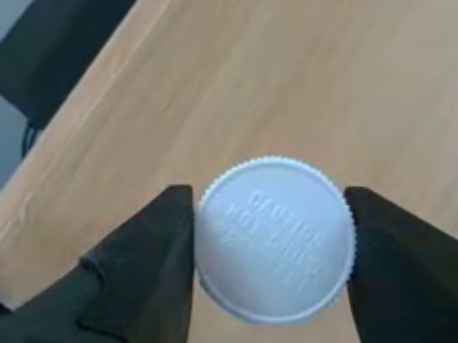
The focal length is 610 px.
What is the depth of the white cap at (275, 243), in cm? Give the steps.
Real span ≈ 2.5 cm
Edge pixels: (275, 157), (275, 323)
Apparent span = 323 - 157 = 166 px
Distance = focal length · real span / apparent span = 610 · 2.5 / 166 = 9.2 cm
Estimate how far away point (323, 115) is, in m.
0.15
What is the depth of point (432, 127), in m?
0.15
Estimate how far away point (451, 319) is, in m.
0.07
